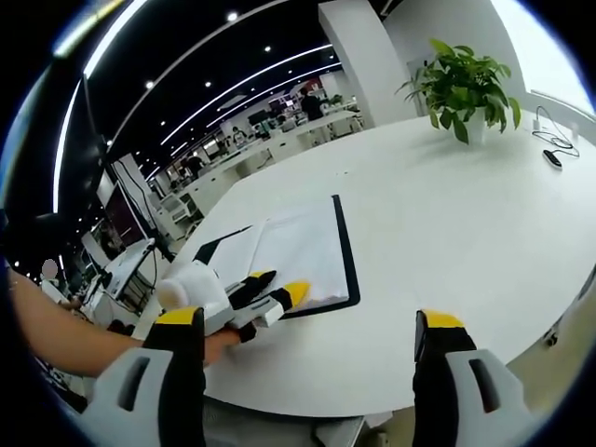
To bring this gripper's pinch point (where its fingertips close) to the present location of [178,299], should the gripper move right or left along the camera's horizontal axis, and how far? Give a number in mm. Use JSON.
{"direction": "left", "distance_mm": 125}

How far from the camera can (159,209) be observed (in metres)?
2.94

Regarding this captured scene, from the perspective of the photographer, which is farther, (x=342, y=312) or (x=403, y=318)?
(x=342, y=312)

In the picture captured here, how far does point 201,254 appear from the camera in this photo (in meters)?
0.57

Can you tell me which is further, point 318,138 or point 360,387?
point 318,138

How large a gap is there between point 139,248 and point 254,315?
0.61 meters

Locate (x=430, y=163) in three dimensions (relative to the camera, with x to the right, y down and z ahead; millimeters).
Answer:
(341, -179, 439)

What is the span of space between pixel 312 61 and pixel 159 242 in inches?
268.65

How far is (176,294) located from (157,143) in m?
6.61

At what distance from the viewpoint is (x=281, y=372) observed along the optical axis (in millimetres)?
196

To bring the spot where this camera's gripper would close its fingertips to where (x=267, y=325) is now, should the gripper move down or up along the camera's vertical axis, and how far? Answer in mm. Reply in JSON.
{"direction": "down", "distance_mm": 58}

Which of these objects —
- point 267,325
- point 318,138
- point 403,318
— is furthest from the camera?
point 318,138

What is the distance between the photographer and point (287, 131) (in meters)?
3.09

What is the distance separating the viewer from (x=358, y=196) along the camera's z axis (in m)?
0.45

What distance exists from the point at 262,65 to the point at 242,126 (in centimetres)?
247.7

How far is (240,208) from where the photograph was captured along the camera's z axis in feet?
2.47

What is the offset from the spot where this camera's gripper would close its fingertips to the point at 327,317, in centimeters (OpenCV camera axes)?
(2.4, 5.5, 11.6)

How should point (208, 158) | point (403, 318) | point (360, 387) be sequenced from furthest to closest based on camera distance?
point (208, 158) → point (403, 318) → point (360, 387)

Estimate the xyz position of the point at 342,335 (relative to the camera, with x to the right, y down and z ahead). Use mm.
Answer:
(44, 130, 211)

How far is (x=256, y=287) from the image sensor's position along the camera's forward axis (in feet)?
0.96

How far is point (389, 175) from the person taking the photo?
473 millimetres

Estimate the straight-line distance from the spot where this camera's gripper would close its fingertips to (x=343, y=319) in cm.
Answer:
12.5

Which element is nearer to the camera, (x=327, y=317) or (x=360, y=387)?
(x=360, y=387)

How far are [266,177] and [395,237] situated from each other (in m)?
0.81

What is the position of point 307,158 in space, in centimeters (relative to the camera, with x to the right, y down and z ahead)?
(1.0, -35.1, 94.3)

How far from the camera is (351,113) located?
7.386 ft

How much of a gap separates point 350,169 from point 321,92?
21.265 feet
